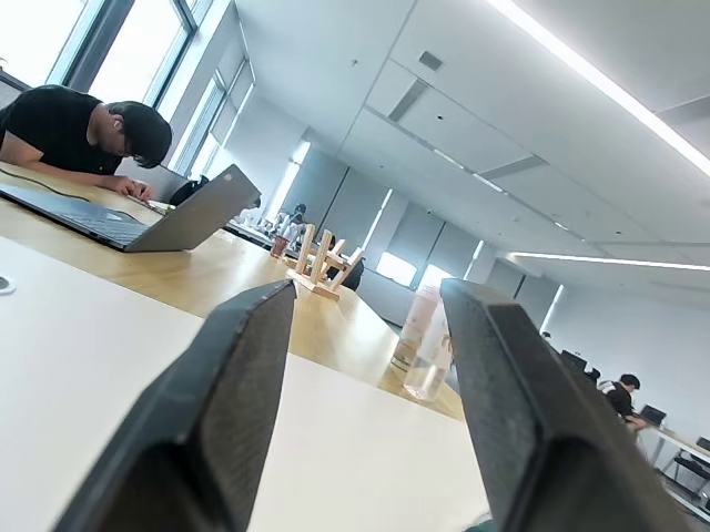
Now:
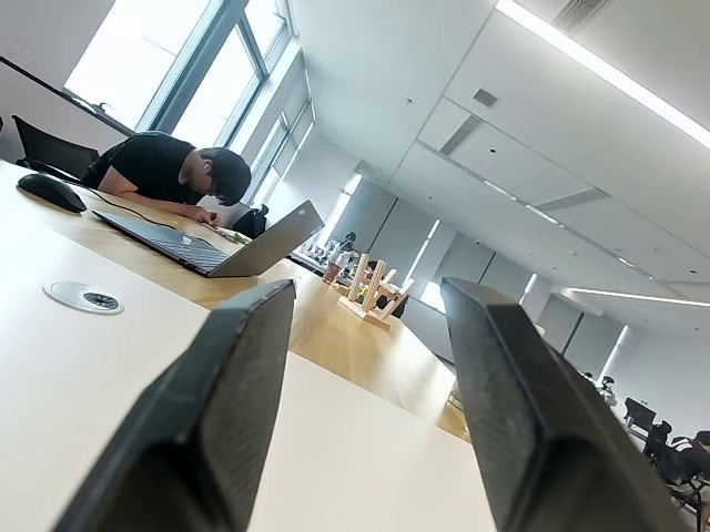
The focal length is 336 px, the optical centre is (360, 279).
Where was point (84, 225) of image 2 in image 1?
out of view
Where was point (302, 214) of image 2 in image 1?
[229, 179]
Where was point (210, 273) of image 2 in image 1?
[127, 247]
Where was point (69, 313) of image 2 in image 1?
out of view
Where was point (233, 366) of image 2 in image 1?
on the gripper
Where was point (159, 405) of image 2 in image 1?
on the gripper
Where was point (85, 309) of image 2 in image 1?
out of view
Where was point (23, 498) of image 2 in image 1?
out of view
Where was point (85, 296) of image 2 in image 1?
out of view
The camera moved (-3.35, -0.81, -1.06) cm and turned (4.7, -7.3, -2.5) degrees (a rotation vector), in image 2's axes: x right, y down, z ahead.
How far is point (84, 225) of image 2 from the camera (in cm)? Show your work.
Match in image 1: out of view, so can't triangulate
Depth ≈ 55.4 cm
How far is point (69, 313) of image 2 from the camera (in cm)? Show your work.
Match in image 1: out of view, so can't triangulate
Depth ≈ 25.3 cm
